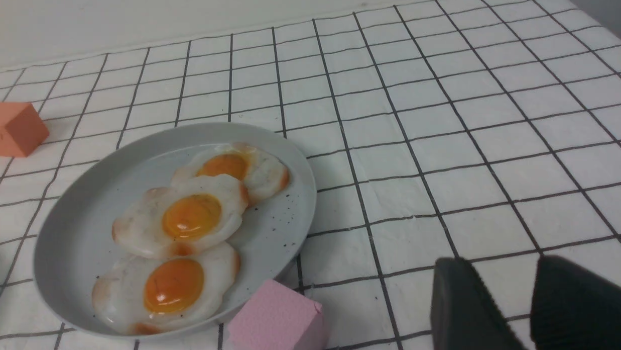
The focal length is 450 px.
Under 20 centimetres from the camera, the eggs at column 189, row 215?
Nope.
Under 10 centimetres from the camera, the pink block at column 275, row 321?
Nope.
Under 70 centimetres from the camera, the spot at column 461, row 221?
Yep.
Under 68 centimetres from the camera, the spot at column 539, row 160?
Yep.
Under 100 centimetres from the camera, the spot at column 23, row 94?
Yep.
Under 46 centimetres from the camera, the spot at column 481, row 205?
Yep.
